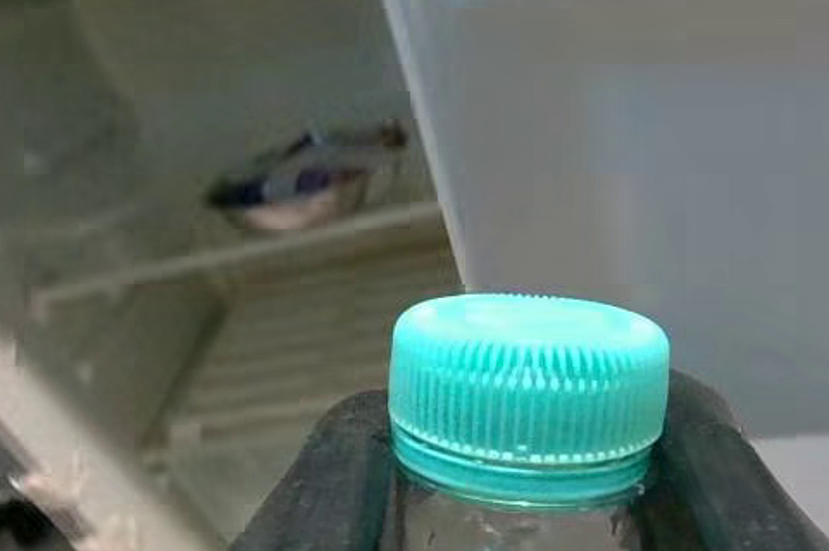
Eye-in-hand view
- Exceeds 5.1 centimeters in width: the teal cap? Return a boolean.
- false
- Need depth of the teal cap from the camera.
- 6.5 centimeters
